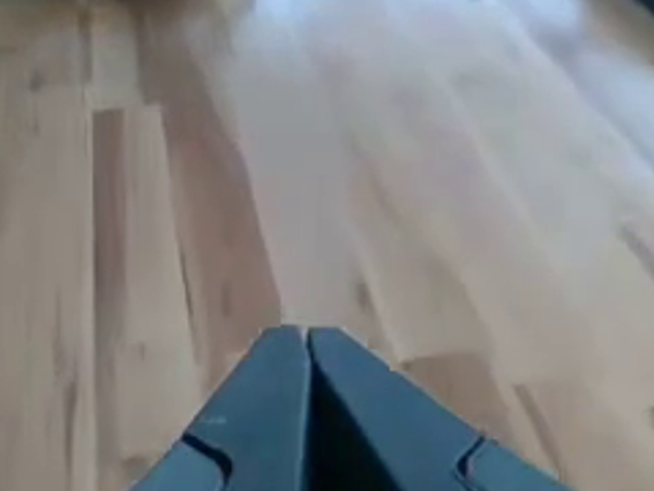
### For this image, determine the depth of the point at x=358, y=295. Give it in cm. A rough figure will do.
Somewhere near 43 cm.

